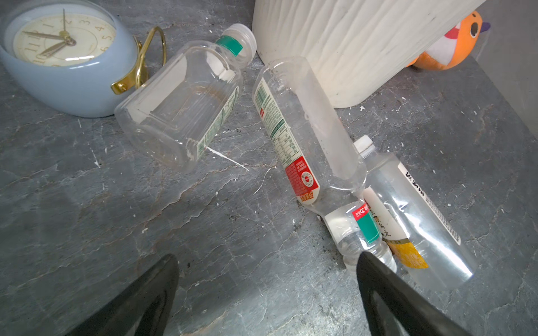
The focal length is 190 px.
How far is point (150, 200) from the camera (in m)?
0.16
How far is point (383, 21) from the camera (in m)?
0.16
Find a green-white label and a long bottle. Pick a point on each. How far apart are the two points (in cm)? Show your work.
Green-white label: pixel (225, 111), depth ≈ 17.4 cm
Long bottle: pixel (316, 152), depth ≈ 16.0 cm
Difference in the image plane ≈ 8.9 cm
Depth difference = 17.4 − 16.0 = 1.4 cm
Straight-line distance = √(difference in the image plane² + depth difference²) = √(8.9² + 1.4²) = 9.0 cm
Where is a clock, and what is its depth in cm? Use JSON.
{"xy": [71, 55], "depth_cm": 14.3}
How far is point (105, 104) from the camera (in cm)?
15.8
